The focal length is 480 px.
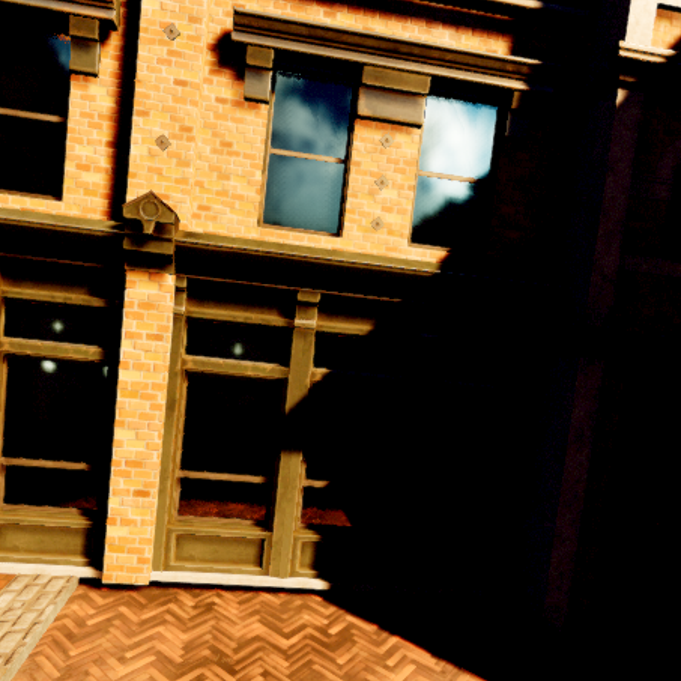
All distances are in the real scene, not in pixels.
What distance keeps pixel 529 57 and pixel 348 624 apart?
6.97 meters

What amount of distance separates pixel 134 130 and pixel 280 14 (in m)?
2.15

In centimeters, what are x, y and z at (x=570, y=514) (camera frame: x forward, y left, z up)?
(549, -255, -197)

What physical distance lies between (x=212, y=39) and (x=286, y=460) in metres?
4.86

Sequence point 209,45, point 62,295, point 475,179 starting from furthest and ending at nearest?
point 475,179
point 209,45
point 62,295

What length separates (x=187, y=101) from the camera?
5.28m

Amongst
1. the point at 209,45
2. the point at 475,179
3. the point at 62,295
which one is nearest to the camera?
the point at 62,295

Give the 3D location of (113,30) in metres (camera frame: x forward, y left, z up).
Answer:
(5.37, 2.52, 3.38)

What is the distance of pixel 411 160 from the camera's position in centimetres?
601

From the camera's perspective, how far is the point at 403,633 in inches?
202

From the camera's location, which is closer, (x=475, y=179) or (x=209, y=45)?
(x=209, y=45)

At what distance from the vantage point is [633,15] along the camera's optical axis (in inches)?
220

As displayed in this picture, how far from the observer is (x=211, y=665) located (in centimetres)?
414

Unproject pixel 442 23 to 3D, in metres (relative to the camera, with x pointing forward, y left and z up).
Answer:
(6.08, -1.16, 3.69)

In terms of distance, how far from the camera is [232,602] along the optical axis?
524cm

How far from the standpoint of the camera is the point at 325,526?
5852 millimetres

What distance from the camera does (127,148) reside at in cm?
540

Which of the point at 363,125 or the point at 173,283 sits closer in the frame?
the point at 173,283

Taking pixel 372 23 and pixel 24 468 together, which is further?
pixel 372 23

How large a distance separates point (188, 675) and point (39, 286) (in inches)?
168

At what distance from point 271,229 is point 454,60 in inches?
111

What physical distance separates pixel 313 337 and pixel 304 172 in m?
1.99

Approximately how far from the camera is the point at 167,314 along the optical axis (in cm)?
516
